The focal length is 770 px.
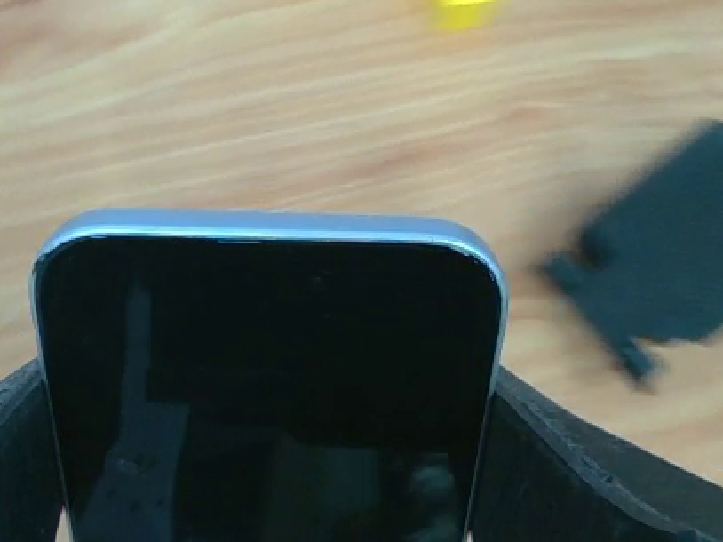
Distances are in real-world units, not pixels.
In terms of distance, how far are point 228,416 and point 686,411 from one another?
0.308m

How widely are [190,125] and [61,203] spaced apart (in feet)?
0.235

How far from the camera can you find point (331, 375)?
0.119 m

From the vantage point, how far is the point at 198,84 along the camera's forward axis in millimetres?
369

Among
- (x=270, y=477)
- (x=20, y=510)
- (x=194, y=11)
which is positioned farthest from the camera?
(x=194, y=11)

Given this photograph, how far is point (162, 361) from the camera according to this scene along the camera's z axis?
0.377 feet

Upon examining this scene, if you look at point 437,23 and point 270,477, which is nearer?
point 270,477

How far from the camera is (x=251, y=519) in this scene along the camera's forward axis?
0.131 meters

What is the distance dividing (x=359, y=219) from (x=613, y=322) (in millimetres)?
255

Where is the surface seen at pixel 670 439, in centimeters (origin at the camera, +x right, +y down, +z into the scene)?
(14.0, 7.8, 36.7)

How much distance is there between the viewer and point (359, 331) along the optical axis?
11.6cm

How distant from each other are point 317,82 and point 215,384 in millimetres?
288

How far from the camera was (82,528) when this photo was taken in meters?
0.129

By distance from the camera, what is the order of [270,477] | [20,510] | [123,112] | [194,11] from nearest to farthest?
[20,510], [270,477], [123,112], [194,11]

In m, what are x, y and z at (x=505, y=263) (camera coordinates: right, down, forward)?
(0.067, -0.003, 0.376)

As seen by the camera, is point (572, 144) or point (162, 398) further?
point (572, 144)

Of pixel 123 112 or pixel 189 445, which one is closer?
pixel 189 445

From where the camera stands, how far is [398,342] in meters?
0.117

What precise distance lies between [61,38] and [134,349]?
0.299 metres

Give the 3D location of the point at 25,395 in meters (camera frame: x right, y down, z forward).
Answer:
(-0.051, 0.019, 0.111)

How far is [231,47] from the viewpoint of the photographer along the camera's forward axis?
37.9cm

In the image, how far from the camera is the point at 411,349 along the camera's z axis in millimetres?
118

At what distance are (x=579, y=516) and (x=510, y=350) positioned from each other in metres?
0.273
